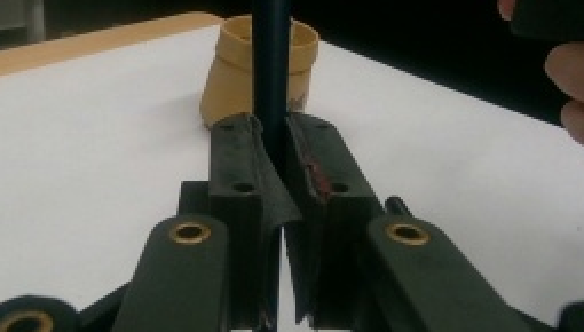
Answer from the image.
Ranking the spot at pixel (x=44, y=257) and the spot at pixel (x=408, y=138) by distance from the camera, which comes out farther?
Answer:
The spot at pixel (x=408, y=138)
Ranking the spot at pixel (x=248, y=49) and the spot at pixel (x=395, y=92) by distance from the camera, which comes out farther?
Answer:
The spot at pixel (x=395, y=92)
Ranking the spot at pixel (x=493, y=136) and the spot at pixel (x=30, y=175) by distance from the camera, which comes out farther?
Answer:
The spot at pixel (x=493, y=136)
Quick one: depth of the spot at pixel (x=67, y=156)? Round it.
Answer:
31 centimetres
Find the real distance, not the image one, between the spot at pixel (x=67, y=156) and the spot at pixel (x=408, y=138). Round it.
Answer:
27 centimetres
Q: distance between the spot at pixel (x=44, y=257) and the spot at pixel (x=395, y=92)? Round it.
Answer:
37 centimetres
